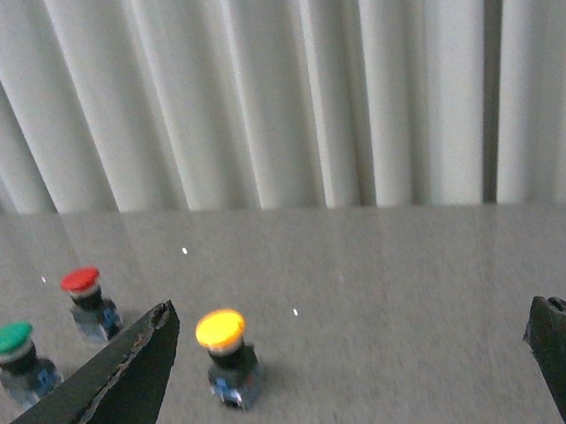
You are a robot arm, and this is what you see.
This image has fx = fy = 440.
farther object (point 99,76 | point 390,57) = Point 99,76.
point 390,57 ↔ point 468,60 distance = 101 millimetres.
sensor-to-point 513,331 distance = 378 millimetres.
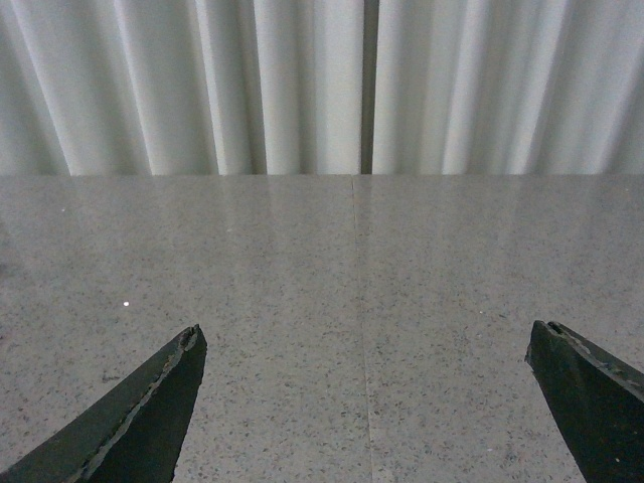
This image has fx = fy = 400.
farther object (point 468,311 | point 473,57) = Point 473,57.
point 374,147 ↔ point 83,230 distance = 443 millimetres.
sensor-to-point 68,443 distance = 62 millimetres.
